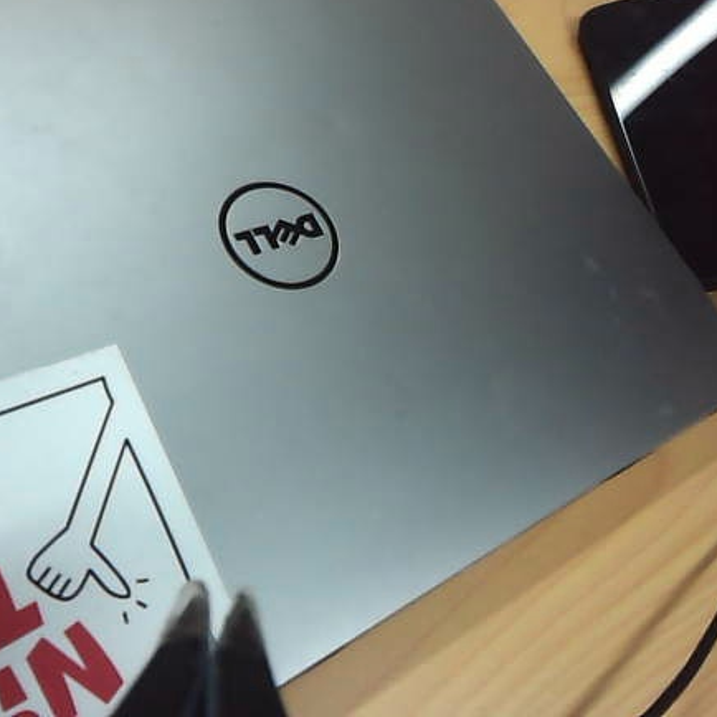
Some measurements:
whats the distance to the phone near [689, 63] from the gripper fingers
A rough figure will do. -> 368 millimetres
